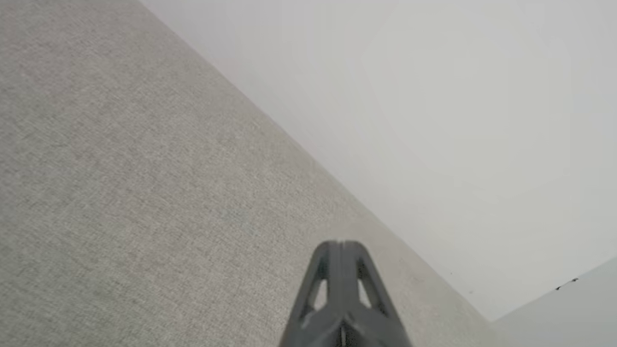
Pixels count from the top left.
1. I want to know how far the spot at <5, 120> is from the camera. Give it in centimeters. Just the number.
22.5
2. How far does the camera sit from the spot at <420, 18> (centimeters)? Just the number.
55.2
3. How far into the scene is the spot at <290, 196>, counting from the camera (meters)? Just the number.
0.368
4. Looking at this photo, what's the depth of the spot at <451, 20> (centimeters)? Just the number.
55.0
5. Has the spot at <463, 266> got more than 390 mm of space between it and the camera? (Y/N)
Y.
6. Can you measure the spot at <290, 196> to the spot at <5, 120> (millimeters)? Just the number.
205
